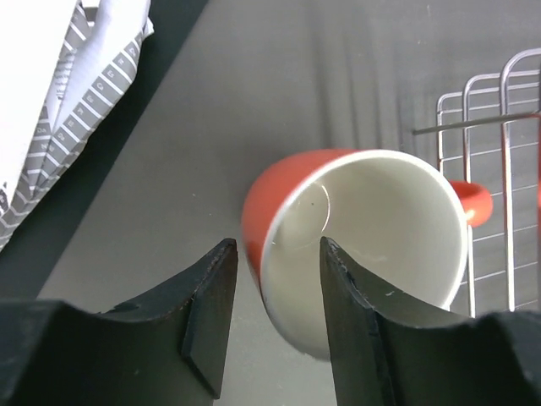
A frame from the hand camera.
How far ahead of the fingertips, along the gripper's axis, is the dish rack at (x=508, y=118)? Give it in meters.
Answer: 0.05 m
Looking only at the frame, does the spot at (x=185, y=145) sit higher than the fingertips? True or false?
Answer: true
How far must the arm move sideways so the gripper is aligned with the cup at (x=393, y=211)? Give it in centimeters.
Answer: right: 5 cm
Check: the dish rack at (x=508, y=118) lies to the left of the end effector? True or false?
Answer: false
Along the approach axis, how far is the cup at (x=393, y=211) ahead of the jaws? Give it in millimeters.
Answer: 15 mm
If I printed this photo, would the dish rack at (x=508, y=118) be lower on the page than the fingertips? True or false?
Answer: false
